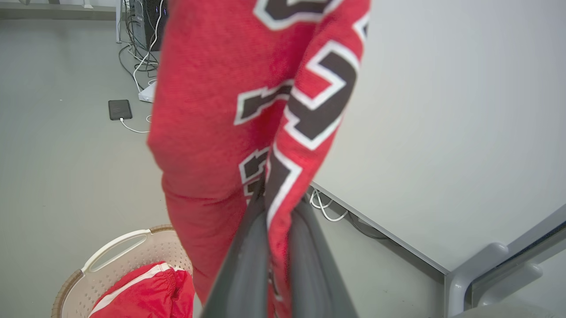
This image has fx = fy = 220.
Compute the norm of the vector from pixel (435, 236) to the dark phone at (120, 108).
128.3 cm.
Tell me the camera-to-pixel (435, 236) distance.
58.4 cm.
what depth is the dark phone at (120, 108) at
95.0 cm.
